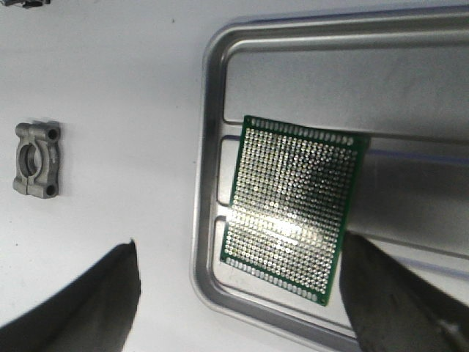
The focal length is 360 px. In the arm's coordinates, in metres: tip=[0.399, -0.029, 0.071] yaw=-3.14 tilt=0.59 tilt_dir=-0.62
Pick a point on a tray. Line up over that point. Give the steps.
Tray: pixel (385, 76)
Where the gripper would land: (303, 230)
Offset right in the image ≈ 0.037 m
Offset up in the image ≈ 0.067 m
Image right, in the arm's axes = (cos(yaw), sin(yaw)) = (cos(-3.14), sin(-3.14)) = (-1.000, -0.002)
Image up, in the arm's axes = (-sin(yaw), cos(yaw)) = (0.002, -1.000)
Move = offset right × image right + offset up × image up = 0.037 × (-1.000, -0.002) + 0.067 × (0.002, -1.000) = (-0.037, -0.067) m
Goal = tip + move = (0.399, -0.029) + (-0.037, -0.067) = (0.362, -0.096) m
Length of the move = √((-0.037)² + (-0.067)²) = 0.077 m
Lined up to begin with (within 0.02 m)? 0.077 ≥ 0.02, so no
